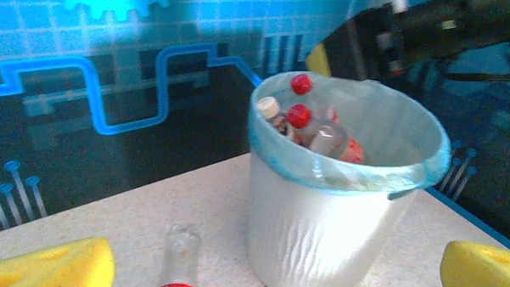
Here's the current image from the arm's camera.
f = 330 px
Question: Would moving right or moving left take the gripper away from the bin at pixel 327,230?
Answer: Left

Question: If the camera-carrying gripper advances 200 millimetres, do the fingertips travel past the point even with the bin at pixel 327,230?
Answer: Nope

